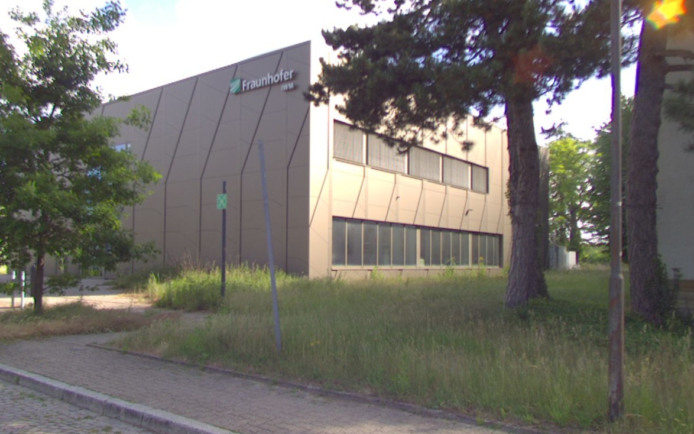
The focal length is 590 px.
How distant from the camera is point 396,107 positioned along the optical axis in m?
10.8

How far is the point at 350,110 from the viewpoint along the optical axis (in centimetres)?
1137

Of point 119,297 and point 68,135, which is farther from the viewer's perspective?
point 119,297

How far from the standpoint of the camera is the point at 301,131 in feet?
79.1

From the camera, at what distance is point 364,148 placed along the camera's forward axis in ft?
89.8

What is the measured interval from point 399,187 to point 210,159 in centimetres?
921

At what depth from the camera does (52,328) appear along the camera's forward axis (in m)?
10.2

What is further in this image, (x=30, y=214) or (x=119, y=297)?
(x=119, y=297)

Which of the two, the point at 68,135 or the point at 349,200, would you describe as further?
the point at 349,200

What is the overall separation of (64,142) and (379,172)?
58.8 feet

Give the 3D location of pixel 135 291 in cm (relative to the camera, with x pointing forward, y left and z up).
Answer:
(2313, 859, -294)

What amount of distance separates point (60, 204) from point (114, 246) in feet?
7.30

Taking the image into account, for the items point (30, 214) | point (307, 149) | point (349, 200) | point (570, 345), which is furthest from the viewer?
point (349, 200)

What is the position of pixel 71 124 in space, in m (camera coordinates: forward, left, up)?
(12.27, 5.95, 1.96)

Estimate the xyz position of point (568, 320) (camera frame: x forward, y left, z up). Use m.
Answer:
(11.39, -4.08, -1.87)

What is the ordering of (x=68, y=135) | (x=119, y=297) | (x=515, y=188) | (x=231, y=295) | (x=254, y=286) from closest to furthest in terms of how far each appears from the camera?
1. (x=68, y=135)
2. (x=515, y=188)
3. (x=231, y=295)
4. (x=254, y=286)
5. (x=119, y=297)

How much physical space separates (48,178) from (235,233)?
1560 centimetres

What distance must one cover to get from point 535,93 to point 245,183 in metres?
18.2

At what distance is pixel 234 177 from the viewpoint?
26309mm

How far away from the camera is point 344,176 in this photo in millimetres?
25691

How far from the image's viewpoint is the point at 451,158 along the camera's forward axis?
113 ft

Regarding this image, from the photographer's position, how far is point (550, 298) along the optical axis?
1556 cm

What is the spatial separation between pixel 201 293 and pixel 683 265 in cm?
1275
